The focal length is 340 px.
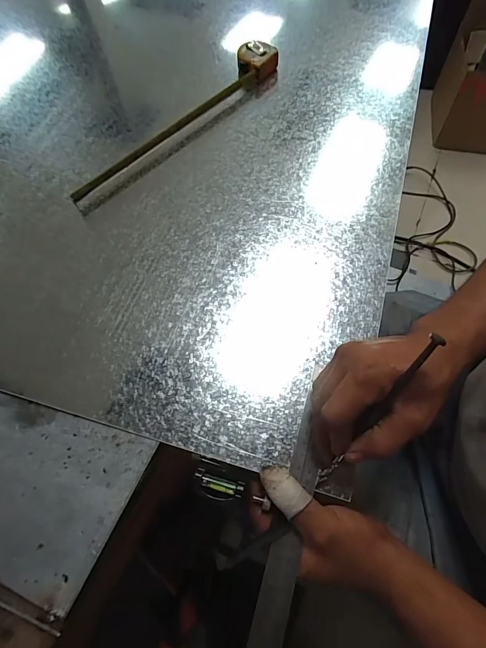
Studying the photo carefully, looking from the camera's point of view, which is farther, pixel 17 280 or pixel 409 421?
pixel 17 280

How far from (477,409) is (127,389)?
355mm

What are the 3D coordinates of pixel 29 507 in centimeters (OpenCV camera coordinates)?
(-18.1, 15.7, 29.4)

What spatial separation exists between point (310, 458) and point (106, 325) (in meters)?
0.246

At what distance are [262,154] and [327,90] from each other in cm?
17.5

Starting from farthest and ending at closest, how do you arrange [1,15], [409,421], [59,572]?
[1,15], [59,572], [409,421]

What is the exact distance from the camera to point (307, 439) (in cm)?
30.4

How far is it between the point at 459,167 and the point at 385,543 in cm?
165.0

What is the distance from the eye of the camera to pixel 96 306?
0.378m

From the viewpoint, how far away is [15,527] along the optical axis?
0.946 feet

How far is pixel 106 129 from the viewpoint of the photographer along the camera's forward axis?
512 mm

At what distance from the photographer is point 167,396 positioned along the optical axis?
32.8 cm

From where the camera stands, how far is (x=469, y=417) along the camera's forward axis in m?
0.343

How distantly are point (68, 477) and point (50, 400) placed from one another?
0.247 ft

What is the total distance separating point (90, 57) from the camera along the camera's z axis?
595 mm

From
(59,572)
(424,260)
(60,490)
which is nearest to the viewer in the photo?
(59,572)

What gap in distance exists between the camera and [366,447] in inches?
9.67

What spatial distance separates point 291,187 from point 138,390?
12.26 inches

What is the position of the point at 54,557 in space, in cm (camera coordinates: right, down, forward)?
(-15.0, 18.8, 27.5)

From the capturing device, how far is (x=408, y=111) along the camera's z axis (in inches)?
19.65

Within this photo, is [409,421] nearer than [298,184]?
Yes

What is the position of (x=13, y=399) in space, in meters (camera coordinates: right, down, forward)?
(-0.219, 0.074, 0.336)

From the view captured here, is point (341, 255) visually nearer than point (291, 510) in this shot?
No
